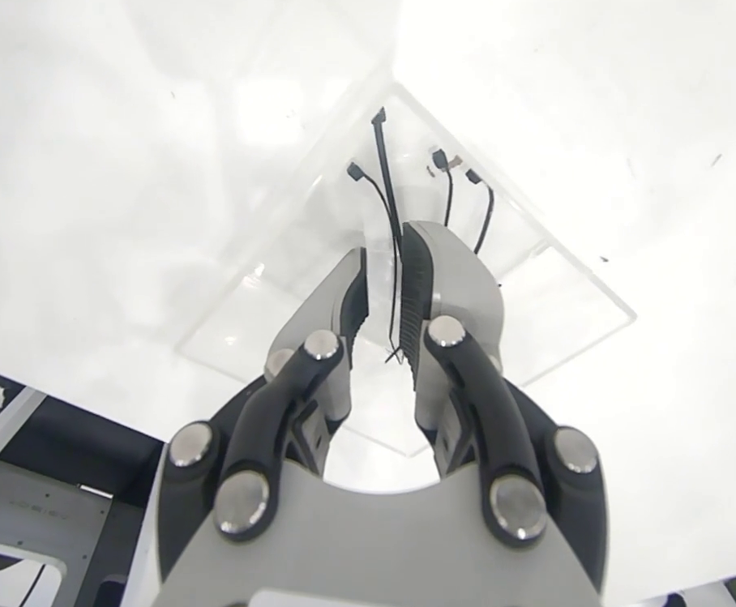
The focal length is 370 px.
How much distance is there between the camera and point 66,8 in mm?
85

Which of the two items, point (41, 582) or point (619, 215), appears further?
point (41, 582)

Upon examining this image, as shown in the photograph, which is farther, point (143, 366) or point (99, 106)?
point (143, 366)

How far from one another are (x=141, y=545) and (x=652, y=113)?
63.3 cm

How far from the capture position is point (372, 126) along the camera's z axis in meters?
0.10

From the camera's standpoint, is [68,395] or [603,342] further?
[68,395]

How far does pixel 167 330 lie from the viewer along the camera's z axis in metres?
0.16

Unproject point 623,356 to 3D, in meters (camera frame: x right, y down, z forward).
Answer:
(0.123, 0.024, 0.174)

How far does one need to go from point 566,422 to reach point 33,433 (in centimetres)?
69.5

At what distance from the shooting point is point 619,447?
0.23 m

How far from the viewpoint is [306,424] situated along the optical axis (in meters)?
0.08

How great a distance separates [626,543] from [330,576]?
14.80 inches

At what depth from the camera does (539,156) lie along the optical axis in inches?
4.30

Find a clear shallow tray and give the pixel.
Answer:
(562, 300)

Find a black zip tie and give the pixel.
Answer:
(386,203)

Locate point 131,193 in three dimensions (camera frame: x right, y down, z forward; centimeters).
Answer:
(-7.8, -3.8, 11.9)

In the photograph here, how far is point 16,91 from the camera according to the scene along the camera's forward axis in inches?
3.86

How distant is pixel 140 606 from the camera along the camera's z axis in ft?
1.51

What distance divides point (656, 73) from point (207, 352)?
7.68 inches
